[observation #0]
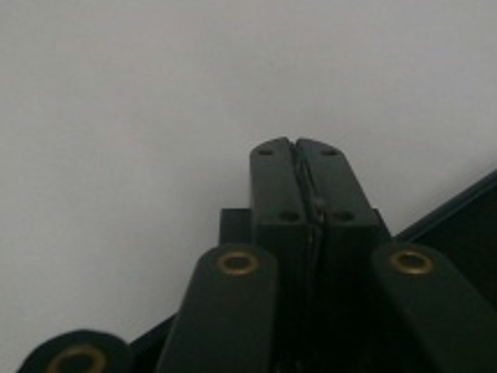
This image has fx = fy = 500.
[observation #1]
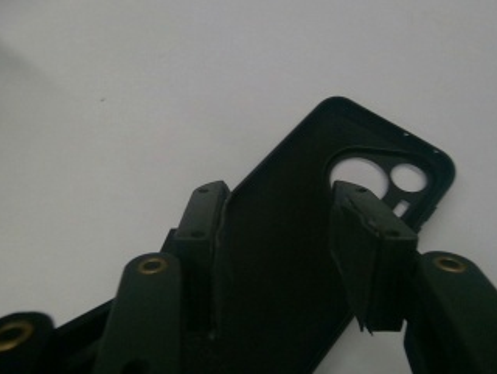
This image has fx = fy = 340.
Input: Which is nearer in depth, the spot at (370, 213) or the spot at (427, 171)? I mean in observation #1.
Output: the spot at (370, 213)
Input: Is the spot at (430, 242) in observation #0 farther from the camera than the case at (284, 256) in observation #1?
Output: no
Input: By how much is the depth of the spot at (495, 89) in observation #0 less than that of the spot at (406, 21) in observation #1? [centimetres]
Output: 9.8 centimeters
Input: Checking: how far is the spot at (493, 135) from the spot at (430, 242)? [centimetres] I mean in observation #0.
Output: ~4.1 centimeters
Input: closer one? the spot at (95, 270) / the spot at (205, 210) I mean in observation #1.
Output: the spot at (205, 210)
